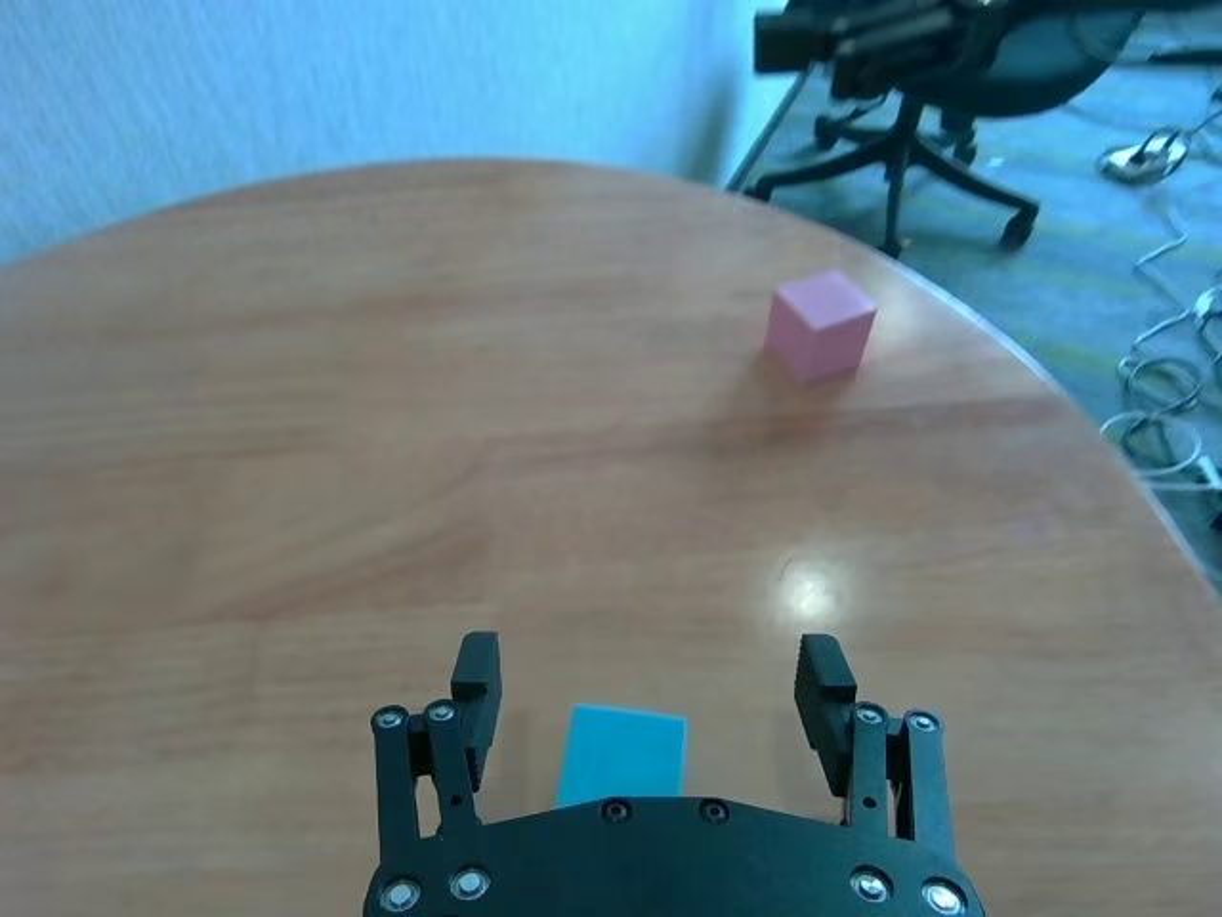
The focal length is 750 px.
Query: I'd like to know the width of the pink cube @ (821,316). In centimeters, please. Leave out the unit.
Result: 4.6
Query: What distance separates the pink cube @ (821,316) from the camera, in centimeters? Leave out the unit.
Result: 29.5
